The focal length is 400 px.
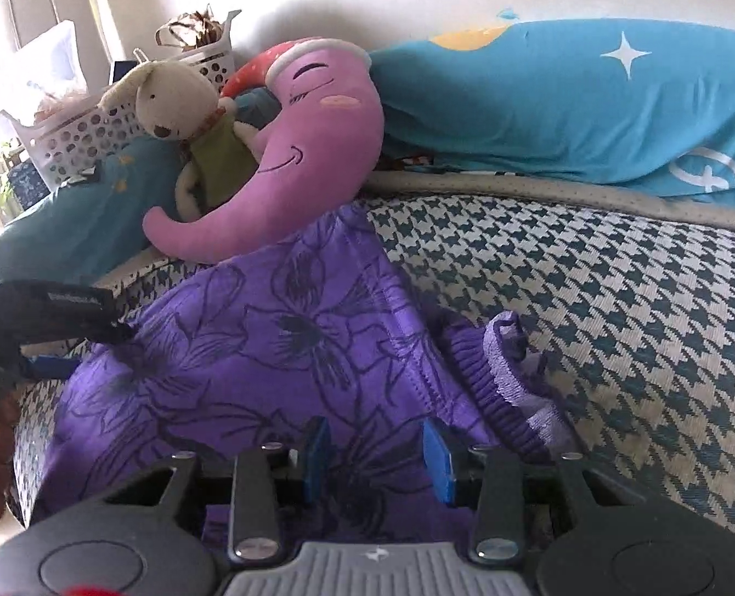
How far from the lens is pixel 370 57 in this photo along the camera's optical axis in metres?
0.45

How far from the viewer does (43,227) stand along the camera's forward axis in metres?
0.37

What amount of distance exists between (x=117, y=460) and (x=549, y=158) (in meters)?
0.42

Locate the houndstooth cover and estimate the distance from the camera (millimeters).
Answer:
[620,336], 194 millimeters

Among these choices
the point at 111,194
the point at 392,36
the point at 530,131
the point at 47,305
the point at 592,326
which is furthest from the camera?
the point at 392,36

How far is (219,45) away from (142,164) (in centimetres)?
26.1

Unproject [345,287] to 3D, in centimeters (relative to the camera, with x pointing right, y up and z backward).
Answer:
(-1.3, 0.6, -24.1)

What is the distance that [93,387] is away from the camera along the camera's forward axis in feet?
0.67

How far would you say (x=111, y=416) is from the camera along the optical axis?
181 millimetres

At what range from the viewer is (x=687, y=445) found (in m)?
0.13

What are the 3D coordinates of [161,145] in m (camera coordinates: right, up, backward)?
(-0.280, 0.212, -0.478)

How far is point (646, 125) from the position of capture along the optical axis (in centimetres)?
27.6

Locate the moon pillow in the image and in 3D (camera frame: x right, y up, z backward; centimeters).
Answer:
[290,166], at (-7.1, 12.2, -36.0)

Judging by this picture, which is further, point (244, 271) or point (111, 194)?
point (111, 194)

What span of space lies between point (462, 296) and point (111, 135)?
553mm

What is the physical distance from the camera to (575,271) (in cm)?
24.8

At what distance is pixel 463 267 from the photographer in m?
0.29

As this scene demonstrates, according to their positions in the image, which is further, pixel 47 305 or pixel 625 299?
pixel 625 299

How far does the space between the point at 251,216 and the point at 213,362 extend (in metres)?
0.20

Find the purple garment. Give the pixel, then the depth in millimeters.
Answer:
(263,347), 217 millimeters
